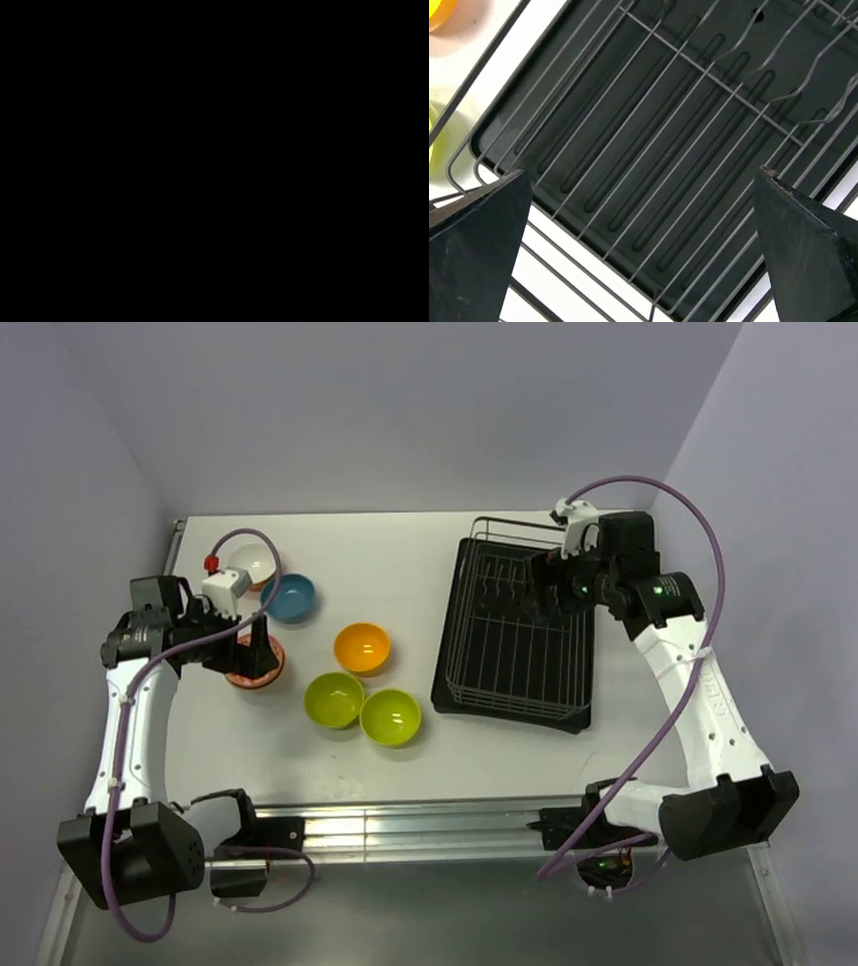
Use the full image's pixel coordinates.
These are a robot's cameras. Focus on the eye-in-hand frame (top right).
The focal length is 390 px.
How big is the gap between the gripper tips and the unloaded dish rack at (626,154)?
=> Roughly 0.216 m
